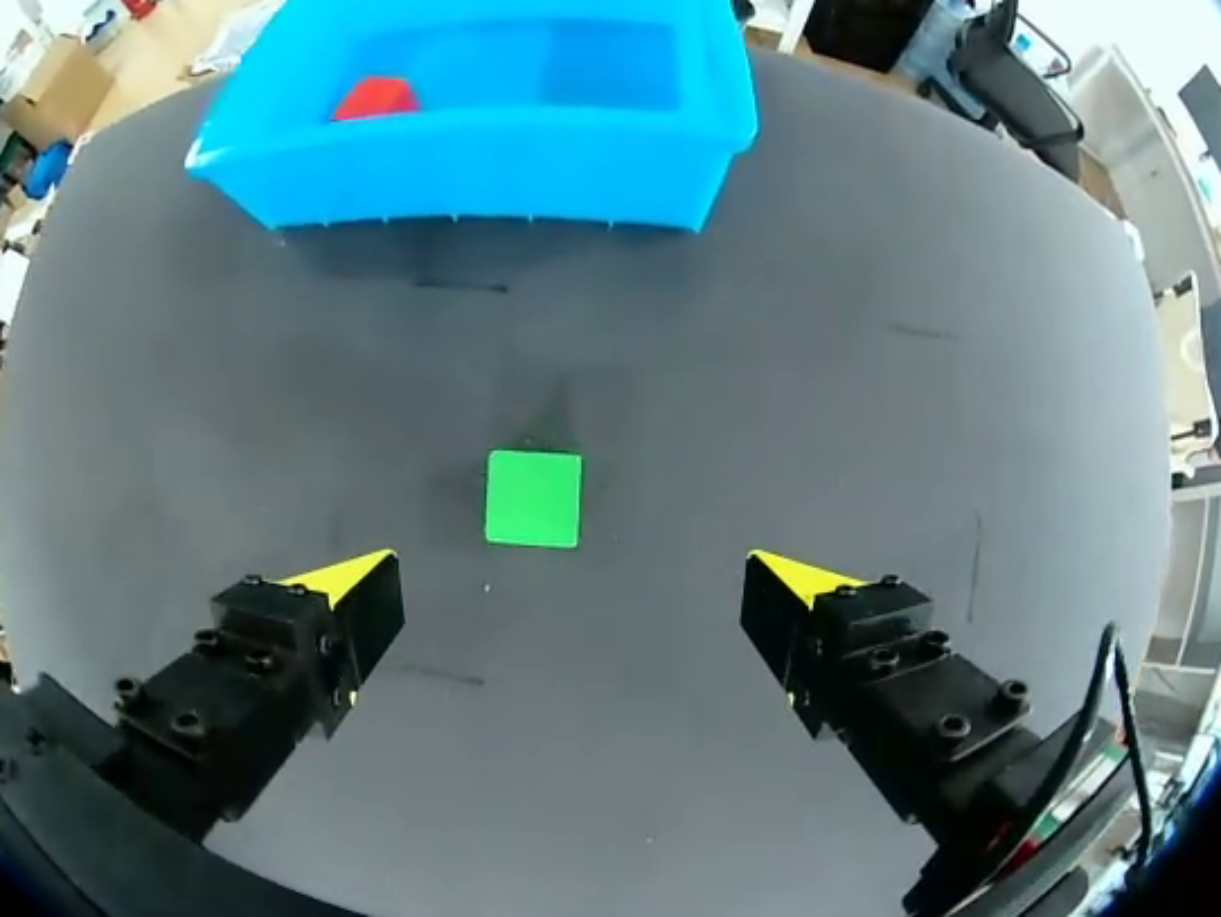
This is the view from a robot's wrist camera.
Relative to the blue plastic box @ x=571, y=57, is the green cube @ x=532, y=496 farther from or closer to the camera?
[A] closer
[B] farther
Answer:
[A]
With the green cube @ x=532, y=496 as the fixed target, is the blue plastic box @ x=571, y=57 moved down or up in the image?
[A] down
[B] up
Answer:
[A]
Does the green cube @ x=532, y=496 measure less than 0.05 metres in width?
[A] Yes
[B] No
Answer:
[A]
